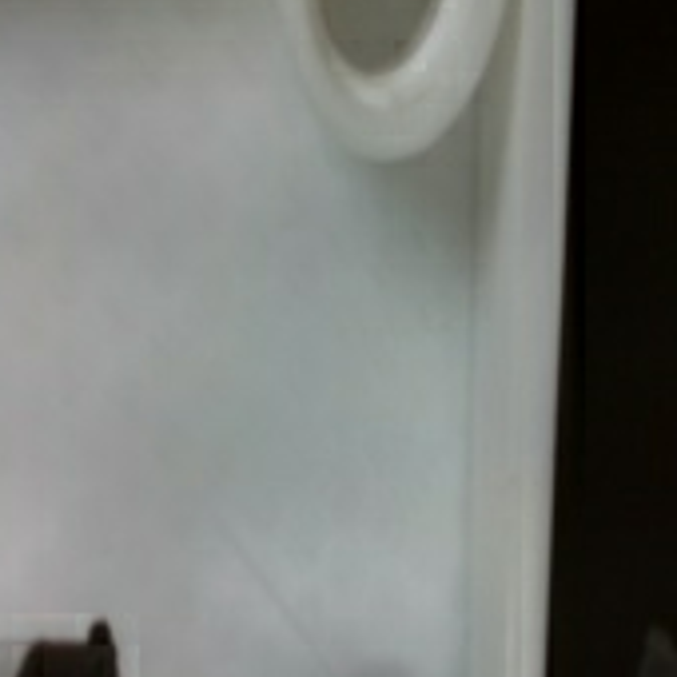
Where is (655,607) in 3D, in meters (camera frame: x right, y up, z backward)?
(0.068, -0.033, -0.136)

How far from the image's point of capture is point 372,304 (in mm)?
120

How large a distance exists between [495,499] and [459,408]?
1.3cm

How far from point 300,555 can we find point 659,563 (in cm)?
7.6

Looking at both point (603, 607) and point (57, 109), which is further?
point (603, 607)

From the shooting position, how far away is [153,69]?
110 millimetres

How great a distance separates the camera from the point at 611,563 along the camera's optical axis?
0.440 ft

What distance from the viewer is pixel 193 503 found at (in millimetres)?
124

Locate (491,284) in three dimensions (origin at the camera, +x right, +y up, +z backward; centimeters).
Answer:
(2.9, 0.6, -11.9)

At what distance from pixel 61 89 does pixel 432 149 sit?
65mm

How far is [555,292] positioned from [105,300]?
8.5 centimetres

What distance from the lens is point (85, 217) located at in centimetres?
11.3

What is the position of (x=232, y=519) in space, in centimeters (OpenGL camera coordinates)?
(-2.1, -2.0, -12.5)

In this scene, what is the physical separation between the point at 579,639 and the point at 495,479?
31 millimetres

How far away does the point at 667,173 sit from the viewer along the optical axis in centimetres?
11.9

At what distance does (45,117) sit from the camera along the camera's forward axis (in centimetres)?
11.0

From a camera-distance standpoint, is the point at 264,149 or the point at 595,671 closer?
the point at 264,149

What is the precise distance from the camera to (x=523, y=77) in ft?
0.363

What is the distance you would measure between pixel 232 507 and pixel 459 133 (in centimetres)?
6.0

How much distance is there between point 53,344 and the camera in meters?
0.117
